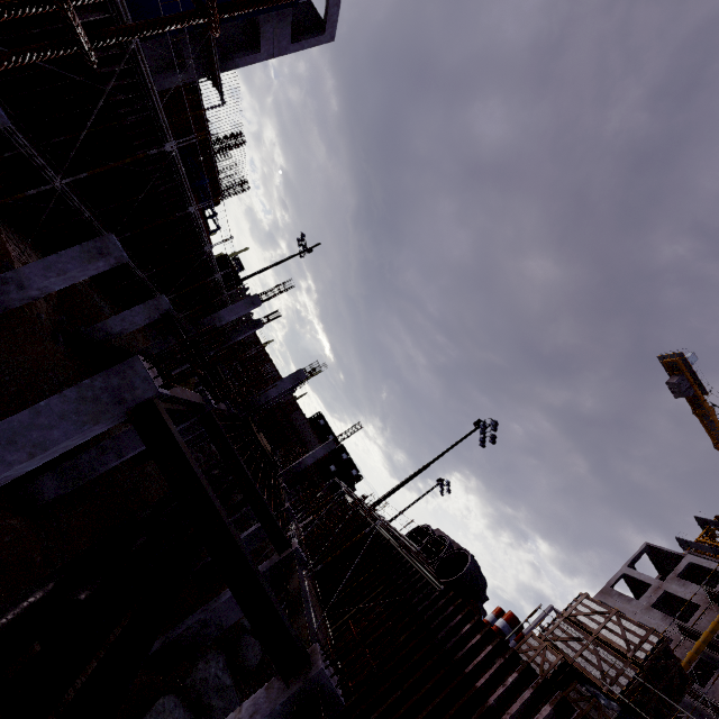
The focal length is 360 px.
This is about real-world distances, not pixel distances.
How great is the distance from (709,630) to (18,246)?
46.6m

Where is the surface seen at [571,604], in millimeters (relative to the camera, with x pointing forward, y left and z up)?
(9930, -5849, -6780)

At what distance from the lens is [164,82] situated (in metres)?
17.8

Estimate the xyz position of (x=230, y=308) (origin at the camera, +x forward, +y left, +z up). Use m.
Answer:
(20.17, 7.22, 2.87)

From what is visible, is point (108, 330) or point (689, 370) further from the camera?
point (689, 370)

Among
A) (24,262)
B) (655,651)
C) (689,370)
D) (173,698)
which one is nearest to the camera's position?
(173,698)

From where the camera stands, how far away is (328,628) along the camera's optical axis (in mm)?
13156

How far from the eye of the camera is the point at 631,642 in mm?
8211

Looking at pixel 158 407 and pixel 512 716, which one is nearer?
pixel 158 407

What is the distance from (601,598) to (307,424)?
37952 mm

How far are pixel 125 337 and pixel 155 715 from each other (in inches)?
756

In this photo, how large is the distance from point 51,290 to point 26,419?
714 centimetres

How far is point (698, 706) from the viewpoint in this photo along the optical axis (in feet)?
80.2

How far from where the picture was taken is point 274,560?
9.72 m

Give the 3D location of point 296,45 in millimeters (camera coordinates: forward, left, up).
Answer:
(19844, 3504, 17332)

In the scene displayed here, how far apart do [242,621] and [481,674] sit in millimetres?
7941

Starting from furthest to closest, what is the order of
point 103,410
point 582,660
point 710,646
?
point 710,646, point 582,660, point 103,410

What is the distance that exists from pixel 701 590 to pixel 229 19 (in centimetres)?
5124

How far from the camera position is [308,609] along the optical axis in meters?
7.13

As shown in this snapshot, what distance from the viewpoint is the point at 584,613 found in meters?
9.45

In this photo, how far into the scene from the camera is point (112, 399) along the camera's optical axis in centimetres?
487

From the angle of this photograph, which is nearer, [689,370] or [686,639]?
[686,639]

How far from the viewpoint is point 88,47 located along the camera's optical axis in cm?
105
